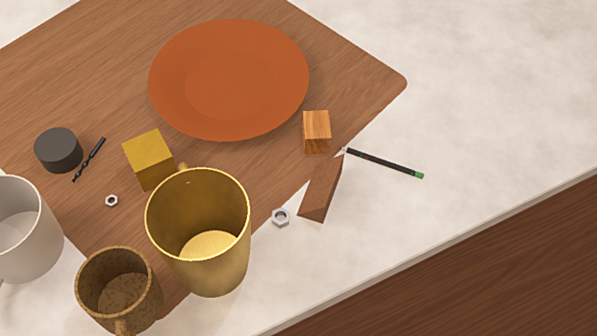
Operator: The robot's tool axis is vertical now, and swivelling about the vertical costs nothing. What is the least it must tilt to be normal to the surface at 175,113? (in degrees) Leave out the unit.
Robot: 22
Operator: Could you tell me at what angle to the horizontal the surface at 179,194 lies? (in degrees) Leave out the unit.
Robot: 88
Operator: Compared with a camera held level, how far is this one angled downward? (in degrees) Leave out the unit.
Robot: 58
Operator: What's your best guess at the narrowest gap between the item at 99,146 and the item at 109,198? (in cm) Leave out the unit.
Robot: 5
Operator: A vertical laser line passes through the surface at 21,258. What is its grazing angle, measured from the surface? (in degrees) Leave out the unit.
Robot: 2
